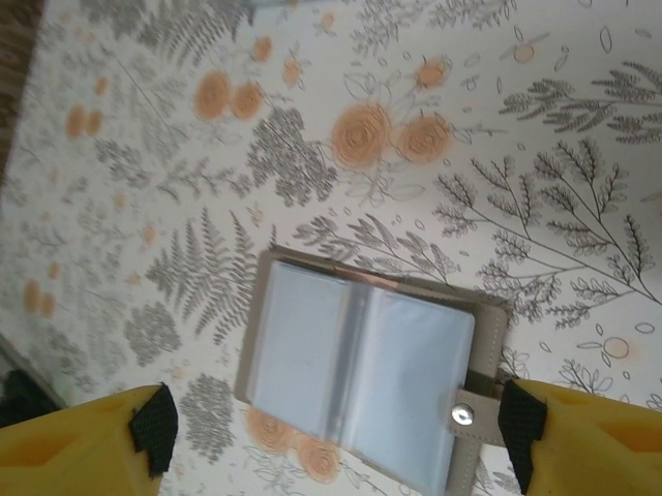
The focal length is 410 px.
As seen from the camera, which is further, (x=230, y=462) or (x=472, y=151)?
(x=230, y=462)

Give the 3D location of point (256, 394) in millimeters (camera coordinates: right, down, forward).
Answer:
(-50, 95, 260)

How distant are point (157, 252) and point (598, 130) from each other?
320 mm

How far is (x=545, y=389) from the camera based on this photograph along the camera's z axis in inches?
3.28

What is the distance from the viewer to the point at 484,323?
197 millimetres

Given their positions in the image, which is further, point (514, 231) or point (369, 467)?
point (369, 467)

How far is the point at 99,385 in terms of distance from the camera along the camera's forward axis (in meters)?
0.37

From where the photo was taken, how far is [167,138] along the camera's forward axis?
0.35 metres

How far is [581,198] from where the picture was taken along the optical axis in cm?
18.6

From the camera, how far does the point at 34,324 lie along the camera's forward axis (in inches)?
17.54

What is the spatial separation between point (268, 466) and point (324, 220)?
16.6 cm

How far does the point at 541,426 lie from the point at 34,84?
25.09 inches

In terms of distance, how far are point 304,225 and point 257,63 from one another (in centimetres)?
13.5

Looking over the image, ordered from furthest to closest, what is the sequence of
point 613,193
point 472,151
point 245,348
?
point 245,348
point 472,151
point 613,193

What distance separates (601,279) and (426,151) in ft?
0.35

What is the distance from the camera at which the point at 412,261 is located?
226 mm

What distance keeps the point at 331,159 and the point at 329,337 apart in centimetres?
11.2

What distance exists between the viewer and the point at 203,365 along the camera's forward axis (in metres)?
0.30

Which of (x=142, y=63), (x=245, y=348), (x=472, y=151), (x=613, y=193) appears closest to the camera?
(x=613, y=193)

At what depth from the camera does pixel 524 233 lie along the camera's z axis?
197 mm

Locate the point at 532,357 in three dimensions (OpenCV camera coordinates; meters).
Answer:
(0.094, 0.052, 0.191)

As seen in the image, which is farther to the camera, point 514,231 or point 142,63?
point 142,63

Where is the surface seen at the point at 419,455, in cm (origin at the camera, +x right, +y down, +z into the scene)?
(4.3, 10.6, 20.4)
